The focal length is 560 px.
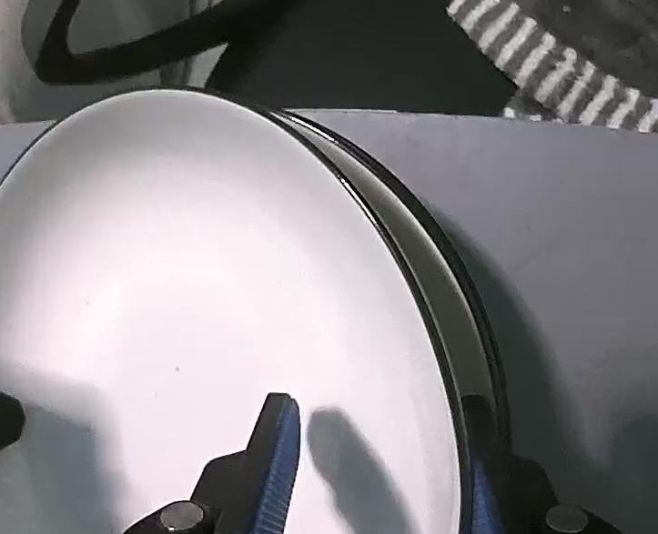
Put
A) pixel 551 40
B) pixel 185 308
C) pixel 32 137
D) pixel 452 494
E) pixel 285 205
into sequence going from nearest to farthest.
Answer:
pixel 452 494 < pixel 285 205 < pixel 185 308 < pixel 32 137 < pixel 551 40

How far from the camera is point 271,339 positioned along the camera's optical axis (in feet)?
0.455

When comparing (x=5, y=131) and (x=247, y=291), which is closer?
(x=247, y=291)

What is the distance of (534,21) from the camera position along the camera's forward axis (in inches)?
12.36

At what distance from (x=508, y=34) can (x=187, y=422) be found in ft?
0.983

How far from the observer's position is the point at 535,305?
13.9 centimetres

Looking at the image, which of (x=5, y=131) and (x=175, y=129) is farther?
(x=5, y=131)

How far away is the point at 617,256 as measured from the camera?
13.1 cm

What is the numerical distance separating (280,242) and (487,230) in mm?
54

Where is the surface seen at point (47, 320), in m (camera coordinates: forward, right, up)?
(0.162, -0.089, -0.016)

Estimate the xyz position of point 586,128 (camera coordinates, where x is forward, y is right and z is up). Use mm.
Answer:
(133, 66, 37)

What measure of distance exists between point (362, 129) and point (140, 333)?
3.40 inches

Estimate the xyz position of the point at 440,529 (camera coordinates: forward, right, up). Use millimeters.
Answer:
(105, 22, -54)

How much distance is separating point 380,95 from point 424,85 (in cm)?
3.1

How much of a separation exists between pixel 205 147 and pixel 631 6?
11.64 inches

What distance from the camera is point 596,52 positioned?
0.990ft

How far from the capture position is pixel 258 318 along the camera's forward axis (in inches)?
5.50

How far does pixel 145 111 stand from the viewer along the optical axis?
12.6cm

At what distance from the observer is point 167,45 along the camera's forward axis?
0.392m

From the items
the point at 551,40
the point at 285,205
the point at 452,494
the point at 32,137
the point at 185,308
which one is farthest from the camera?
the point at 551,40

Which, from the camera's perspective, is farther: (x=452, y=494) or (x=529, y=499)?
(x=452, y=494)

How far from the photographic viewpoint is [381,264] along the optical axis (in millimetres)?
107

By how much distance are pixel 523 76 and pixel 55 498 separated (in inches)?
13.07
